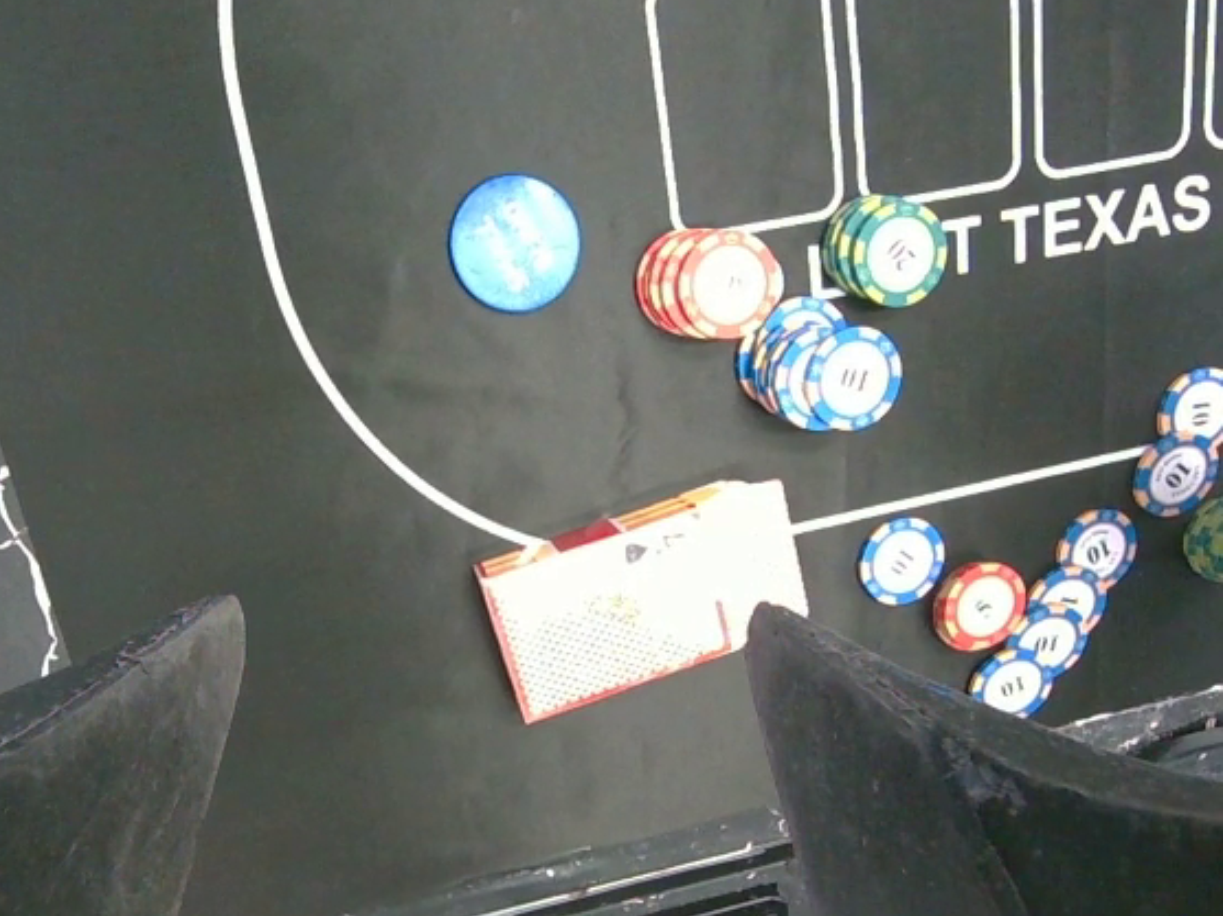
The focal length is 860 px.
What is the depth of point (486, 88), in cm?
30.9
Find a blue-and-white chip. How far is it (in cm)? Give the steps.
Location: (903, 554)
Opposite edges: (870, 594), (934, 530)
Span in the image = sqrt((934 - 870)^2 + (594 - 530)^2) = 91 px
Physical span ≈ 4.0 cm
Depth = focal length * physical span / span in the image = 860 * 4.0 / 91 = 37.8 cm
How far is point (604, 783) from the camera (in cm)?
38.3
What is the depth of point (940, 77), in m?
0.335
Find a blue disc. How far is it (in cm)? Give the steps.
Location: (512, 244)
Opposite edges: (515, 174), (515, 313)
Span in the image = 313 - 174 = 139 px
Physical span ≈ 5.0 cm
Depth = focal length * physical span / span in the image = 860 * 5.0 / 139 = 30.9 cm
